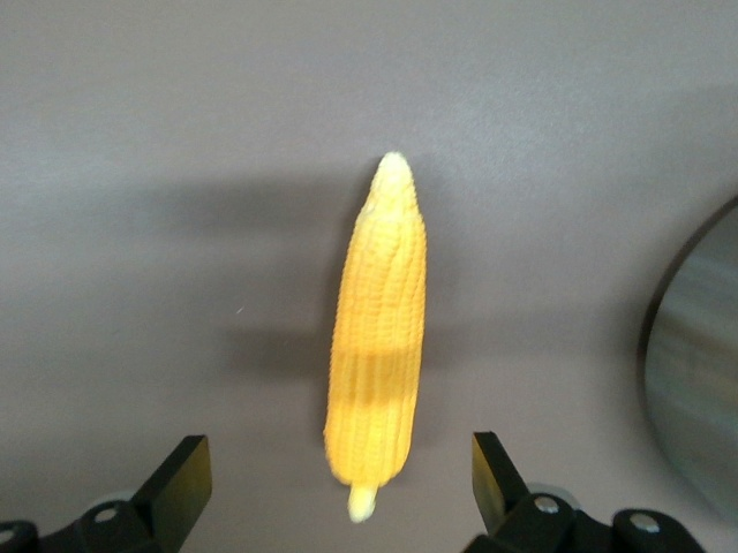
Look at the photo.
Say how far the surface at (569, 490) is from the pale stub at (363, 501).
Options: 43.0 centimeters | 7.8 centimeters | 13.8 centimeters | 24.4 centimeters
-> 13.8 centimeters
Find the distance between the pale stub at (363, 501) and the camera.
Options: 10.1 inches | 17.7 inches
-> 10.1 inches
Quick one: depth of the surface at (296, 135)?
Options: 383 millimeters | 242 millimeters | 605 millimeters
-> 242 millimeters
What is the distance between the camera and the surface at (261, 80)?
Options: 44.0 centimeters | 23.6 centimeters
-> 23.6 centimeters
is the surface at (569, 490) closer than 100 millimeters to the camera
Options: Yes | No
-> No
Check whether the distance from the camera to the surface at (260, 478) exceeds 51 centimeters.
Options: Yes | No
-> No
